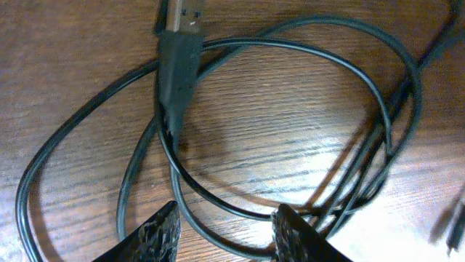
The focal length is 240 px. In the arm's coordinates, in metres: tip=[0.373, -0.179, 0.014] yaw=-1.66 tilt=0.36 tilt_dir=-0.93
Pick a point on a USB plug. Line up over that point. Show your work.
USB plug: pixel (178, 65)
Going straight down, the gripper lands at: (218, 189)
Error right in the picture ≈ -0.019 m
Error up in the picture ≈ 0.059 m
Picture right, in the arm's axes = (cos(yaw), sin(yaw)) = (cos(-1.66), sin(-1.66)) = (-0.089, -0.996)
Picture up, in the arm's axes = (-sin(yaw), cos(yaw)) = (0.996, -0.089)
Move = error right × picture right + error up × picture up = -0.019 × (-0.089, -0.996) + 0.059 × (0.996, -0.089) = (0.060, 0.014) m
Goal = tip + move = (0.373, -0.179) + (0.060, 0.014) = (0.433, -0.165) m
Length of the move = √(0.060² + 0.014²) = 0.062 m
Lined up to begin with (within 0.02 m)? 0.062 ≥ 0.02, so no
